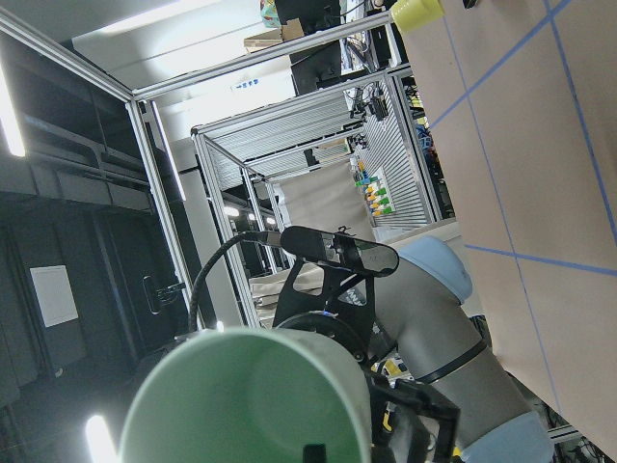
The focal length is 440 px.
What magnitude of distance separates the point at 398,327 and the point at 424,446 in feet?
0.74

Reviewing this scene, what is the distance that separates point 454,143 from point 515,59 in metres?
0.48

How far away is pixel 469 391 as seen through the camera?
39.7cm

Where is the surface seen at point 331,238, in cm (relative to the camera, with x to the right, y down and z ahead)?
(1.7, 0.6, 32.7)

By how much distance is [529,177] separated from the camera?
34.45 inches

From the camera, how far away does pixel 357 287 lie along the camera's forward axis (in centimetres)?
35.6

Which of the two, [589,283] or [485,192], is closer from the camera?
[589,283]

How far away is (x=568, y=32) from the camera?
2.047 ft

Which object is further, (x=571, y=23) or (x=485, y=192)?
(x=485, y=192)

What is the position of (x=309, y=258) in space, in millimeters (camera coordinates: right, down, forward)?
(1, 20, 324)

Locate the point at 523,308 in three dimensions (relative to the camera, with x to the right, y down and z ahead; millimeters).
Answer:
(537, 196, 1114)

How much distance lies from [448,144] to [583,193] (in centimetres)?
63.5

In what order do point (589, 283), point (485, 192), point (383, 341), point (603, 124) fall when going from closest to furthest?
point (383, 341) < point (603, 124) < point (589, 283) < point (485, 192)

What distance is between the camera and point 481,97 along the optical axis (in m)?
0.98

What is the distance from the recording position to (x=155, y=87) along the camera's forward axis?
1468 millimetres

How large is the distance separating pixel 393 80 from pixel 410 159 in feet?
1.24

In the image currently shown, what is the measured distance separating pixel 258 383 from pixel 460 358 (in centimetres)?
22.6

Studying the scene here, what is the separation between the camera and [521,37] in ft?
2.46

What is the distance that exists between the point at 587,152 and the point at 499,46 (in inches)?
11.30

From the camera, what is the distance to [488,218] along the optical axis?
3.842 ft

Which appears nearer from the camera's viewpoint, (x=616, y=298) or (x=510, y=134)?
(x=616, y=298)

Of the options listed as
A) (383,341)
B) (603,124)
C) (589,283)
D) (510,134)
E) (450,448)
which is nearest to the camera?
(450,448)

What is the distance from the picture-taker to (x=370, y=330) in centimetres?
34.4
